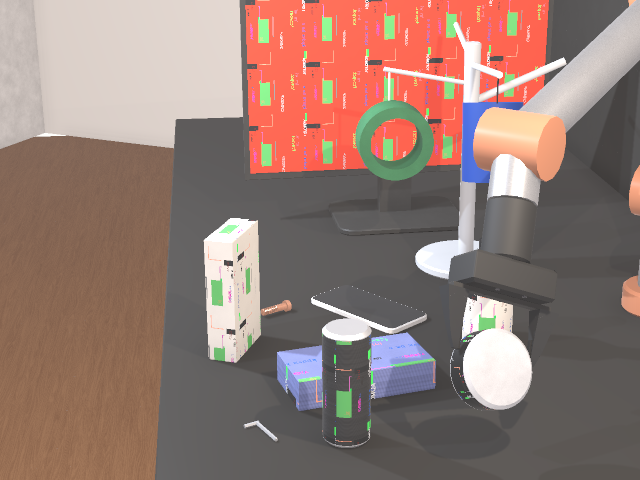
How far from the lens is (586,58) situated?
1.33 meters

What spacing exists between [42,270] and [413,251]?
97.43 inches

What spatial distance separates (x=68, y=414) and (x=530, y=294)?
2060mm

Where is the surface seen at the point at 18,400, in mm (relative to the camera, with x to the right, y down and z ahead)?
(-814, 434, 3122)

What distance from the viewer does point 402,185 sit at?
1998 millimetres

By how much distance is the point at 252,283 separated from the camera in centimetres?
149.3

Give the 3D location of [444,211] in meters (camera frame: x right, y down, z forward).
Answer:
(0.216, -0.050, 2.009)

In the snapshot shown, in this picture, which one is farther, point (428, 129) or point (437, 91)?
point (437, 91)

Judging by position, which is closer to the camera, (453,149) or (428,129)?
(428,129)

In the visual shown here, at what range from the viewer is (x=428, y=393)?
54.34 inches

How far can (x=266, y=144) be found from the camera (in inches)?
76.04

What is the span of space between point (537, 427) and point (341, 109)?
789 millimetres

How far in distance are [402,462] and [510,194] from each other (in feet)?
1.01

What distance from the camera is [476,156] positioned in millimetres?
1286

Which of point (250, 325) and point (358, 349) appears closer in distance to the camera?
point (358, 349)

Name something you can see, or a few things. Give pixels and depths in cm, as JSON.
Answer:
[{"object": "phone", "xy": [369, 309], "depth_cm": 160.3}, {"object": "box", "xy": [388, 370], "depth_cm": 136.1}]

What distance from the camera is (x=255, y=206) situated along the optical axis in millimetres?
2077

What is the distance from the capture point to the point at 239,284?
1.45 metres
